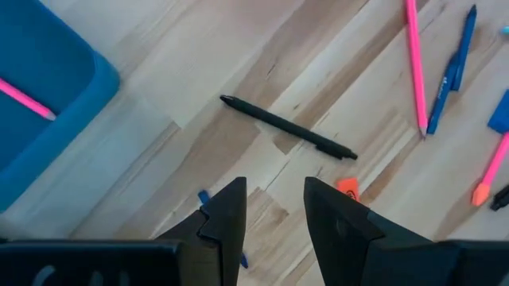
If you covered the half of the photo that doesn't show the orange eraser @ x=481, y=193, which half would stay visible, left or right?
Right.

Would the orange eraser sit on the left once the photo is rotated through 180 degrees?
Yes.

